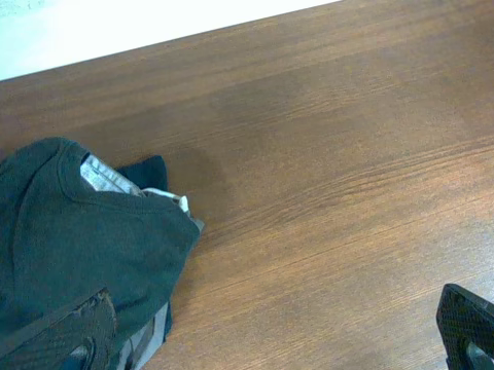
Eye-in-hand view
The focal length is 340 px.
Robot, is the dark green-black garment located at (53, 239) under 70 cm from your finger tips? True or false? True.
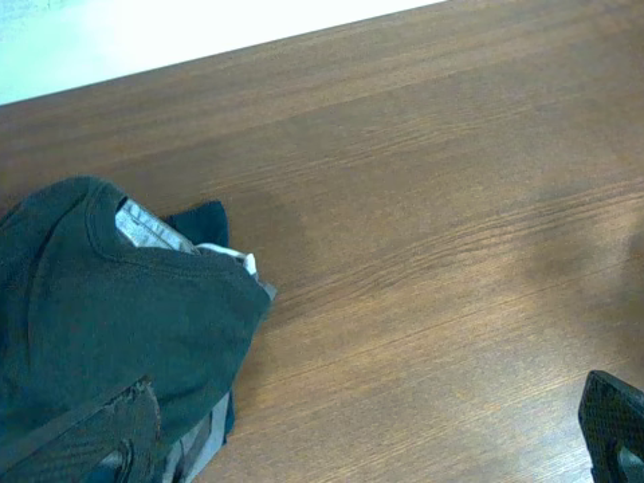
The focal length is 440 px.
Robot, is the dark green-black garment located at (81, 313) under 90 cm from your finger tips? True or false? True.
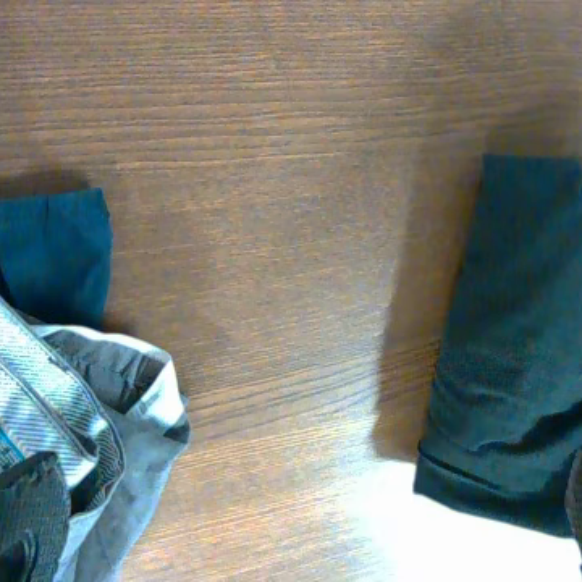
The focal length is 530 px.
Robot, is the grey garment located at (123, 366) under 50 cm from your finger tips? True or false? True.
